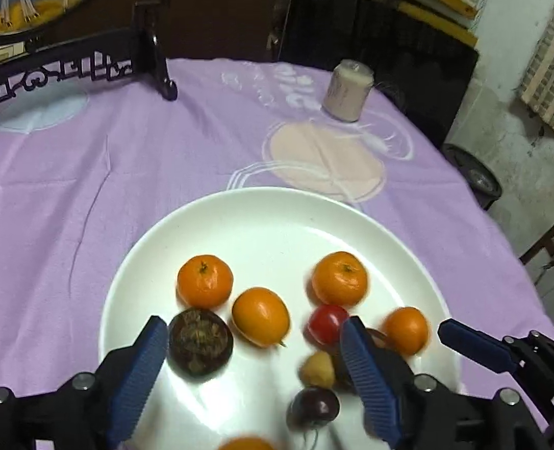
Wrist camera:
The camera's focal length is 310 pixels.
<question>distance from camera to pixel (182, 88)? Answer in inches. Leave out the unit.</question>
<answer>17.0</answer>
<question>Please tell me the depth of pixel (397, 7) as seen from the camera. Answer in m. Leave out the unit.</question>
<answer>1.038</answer>
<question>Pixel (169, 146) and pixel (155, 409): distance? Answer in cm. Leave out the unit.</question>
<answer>27.4</answer>
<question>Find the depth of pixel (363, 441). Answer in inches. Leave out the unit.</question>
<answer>6.7</answer>
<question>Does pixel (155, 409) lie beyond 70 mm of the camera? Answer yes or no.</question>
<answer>yes</answer>
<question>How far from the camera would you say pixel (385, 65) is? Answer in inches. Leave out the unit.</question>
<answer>43.1</answer>
